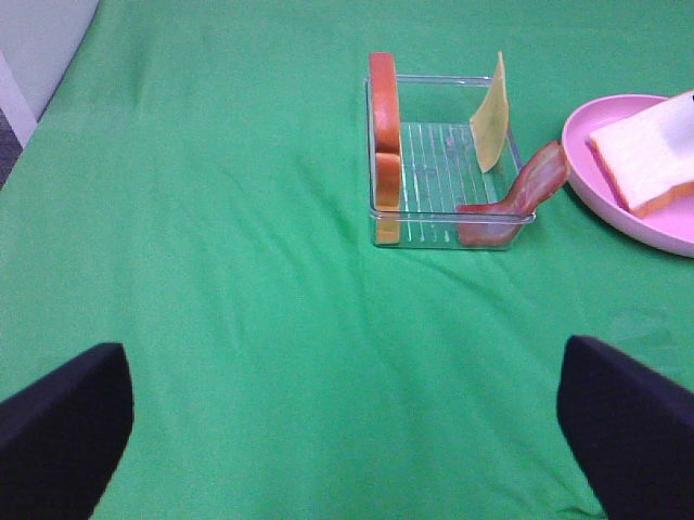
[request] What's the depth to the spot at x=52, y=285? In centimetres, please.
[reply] roughly 41.8 centimetres
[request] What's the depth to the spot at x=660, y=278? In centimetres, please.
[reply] roughly 44.9 centimetres
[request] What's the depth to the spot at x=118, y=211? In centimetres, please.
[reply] roughly 47.1 centimetres
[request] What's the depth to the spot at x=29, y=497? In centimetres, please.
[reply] roughly 8.3 centimetres
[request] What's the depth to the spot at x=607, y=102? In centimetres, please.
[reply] roughly 56.3 centimetres
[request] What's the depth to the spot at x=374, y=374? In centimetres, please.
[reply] roughly 38.2 centimetres
